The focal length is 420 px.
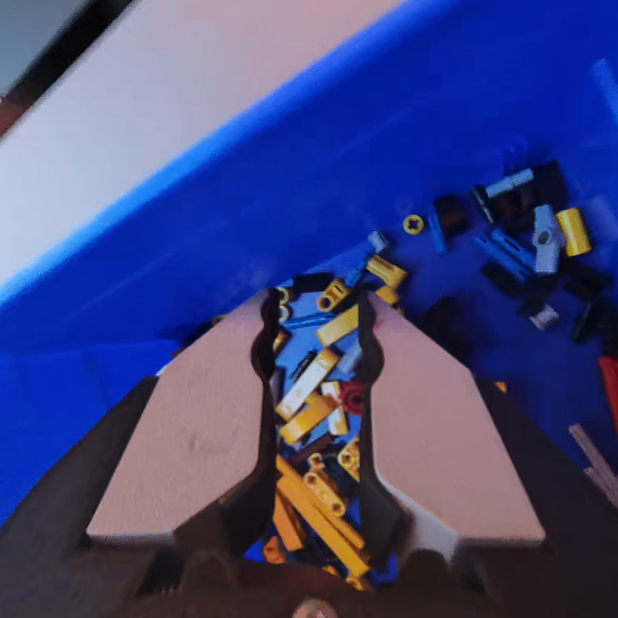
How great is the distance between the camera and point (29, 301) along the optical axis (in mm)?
119

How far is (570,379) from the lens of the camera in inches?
6.05

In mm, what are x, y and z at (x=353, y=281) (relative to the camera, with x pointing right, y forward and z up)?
(19, 178, 10)

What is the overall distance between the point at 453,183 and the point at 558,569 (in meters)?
0.128

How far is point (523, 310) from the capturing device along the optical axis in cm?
15.6

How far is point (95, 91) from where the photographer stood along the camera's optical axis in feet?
0.753

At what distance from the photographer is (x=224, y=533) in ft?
0.218

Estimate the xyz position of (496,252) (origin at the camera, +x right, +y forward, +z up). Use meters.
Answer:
(0.070, 0.157, 0.020)

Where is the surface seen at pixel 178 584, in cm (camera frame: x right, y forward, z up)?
(-2.0, 6.3, -4.3)

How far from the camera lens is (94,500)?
67mm

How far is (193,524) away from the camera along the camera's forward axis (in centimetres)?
6.3

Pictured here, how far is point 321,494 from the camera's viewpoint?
18.1cm

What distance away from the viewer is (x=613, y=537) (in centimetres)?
6.0
